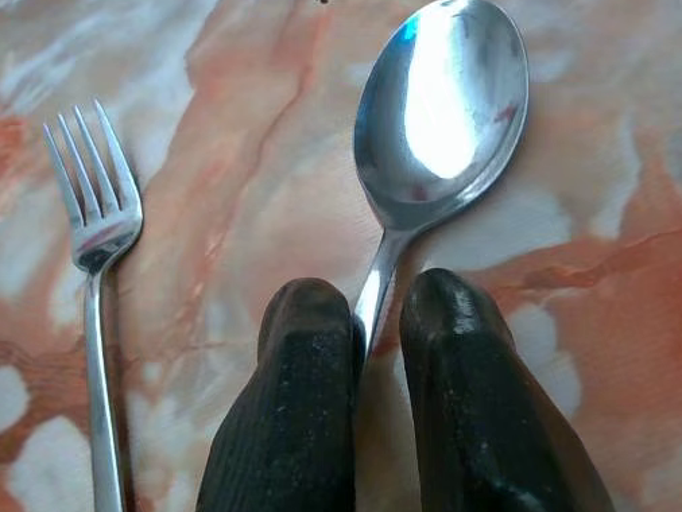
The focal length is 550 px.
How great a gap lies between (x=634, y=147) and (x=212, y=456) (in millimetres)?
114

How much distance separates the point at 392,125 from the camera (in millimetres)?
140

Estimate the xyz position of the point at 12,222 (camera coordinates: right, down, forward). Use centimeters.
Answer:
(-10.8, -1.1, 17.6)

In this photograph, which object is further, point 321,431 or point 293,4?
point 293,4

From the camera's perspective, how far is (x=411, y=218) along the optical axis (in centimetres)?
13.3

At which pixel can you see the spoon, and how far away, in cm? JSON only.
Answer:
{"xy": [444, 94], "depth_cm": 13.5}

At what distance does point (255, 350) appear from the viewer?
0.126 meters

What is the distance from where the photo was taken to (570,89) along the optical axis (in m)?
0.138

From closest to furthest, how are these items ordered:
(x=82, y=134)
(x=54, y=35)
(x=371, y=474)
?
(x=371, y=474)
(x=82, y=134)
(x=54, y=35)

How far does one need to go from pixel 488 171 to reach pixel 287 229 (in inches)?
2.05

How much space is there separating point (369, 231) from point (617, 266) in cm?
5.5

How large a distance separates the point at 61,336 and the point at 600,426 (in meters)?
0.133

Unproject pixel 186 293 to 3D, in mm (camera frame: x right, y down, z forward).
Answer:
(-40, 10, 140)

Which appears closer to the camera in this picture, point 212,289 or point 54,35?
point 212,289

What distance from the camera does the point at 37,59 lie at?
22.5 cm

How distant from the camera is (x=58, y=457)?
0.416 ft

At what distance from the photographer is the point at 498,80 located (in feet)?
0.443

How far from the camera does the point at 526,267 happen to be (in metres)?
0.118
